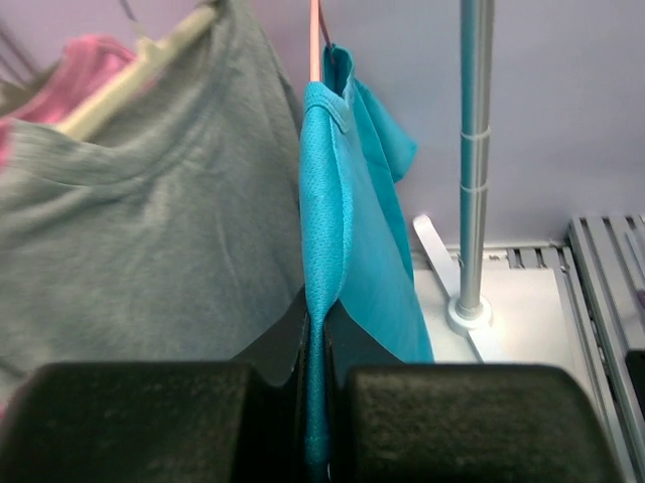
more distant: the spot at pixel 264,170 or the spot at pixel 27,257 ... the spot at pixel 264,170
farther from lens, the spot at pixel 439,119 or the spot at pixel 266,357 ... the spot at pixel 439,119
the spot at pixel 446,100 range from camera ... 48.3 cm
extra depth of the spot at pixel 517,282 over the spot at pixel 593,62 ... 13.3 cm
distance from the spot at pixel 593,62 to the spot at pixel 264,170 ... 37.8 cm
